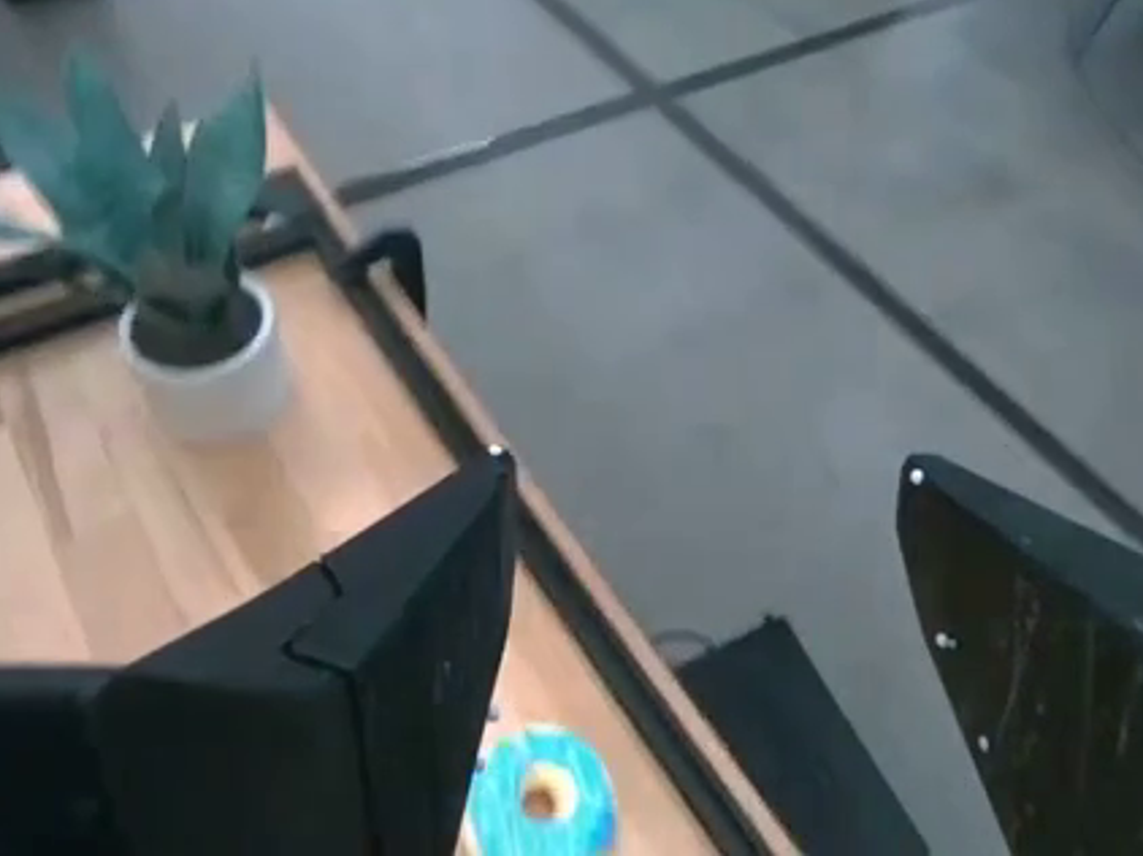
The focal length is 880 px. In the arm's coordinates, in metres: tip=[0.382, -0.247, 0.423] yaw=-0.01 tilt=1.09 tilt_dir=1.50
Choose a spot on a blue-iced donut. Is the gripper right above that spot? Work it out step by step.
Blue-iced donut: pixel (543, 814)
Spot straight below the gripper: below the image
Error right in the image: about 0.000 m
Error up in the image: about 0.071 m
Image right, in the arm's axes = (cos(yaw), sin(yaw)) = (cos(-0.01), sin(-0.01)) = (1.000, -0.010)
Image up, in the arm's axes = (-sin(yaw), cos(yaw)) = (0.010, 1.000)
Move = error right * image right + error up * image up = 0.000 * (1.000, -0.010) + 0.071 * (0.010, 1.000) = (0.001, 0.071) m
Goal = tip + move = (0.382, -0.247) + (0.001, 0.071) = (0.383, -0.176) m
Length of the move = sqrt(0.001^2 + 0.071^2) = 0.071 m
Lined up (within 0.02 m)? 0.071 >= 0.02, so no
